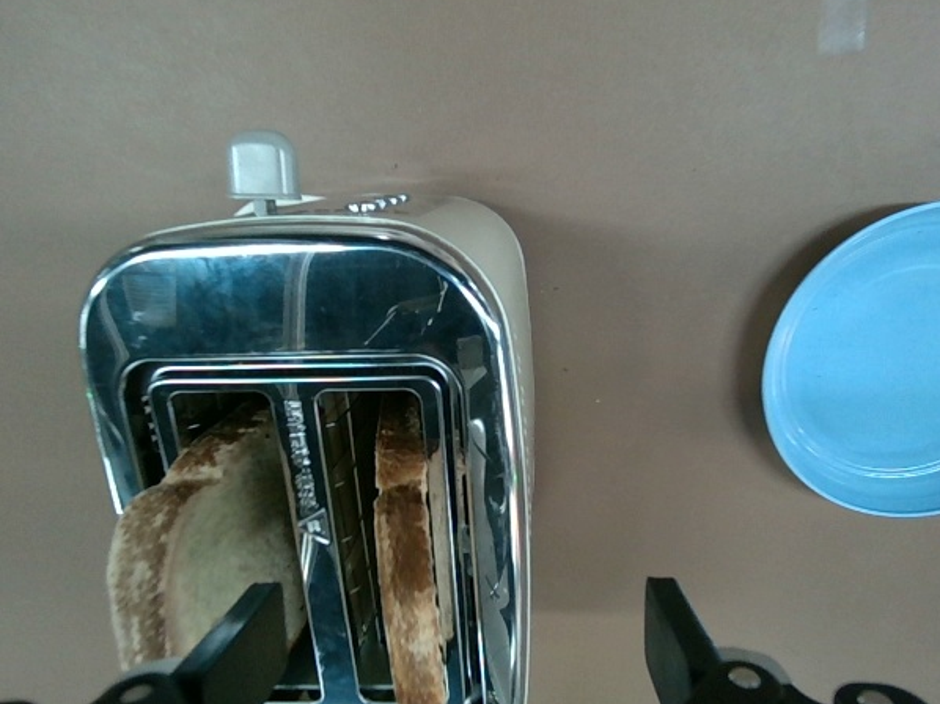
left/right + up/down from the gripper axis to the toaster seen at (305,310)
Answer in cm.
Left 5.5 centimetres, up 7.6 centimetres.

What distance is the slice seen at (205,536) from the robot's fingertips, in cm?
~9.6 centimetres.

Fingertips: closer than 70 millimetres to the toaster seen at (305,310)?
No.

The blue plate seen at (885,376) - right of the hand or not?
Yes.

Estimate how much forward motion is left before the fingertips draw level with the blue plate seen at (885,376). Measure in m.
~0.216 metres.

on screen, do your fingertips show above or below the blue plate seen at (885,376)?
Below.

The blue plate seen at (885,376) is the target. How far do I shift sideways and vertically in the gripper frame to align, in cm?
Right 24.5 centimetres, up 3.6 centimetres.

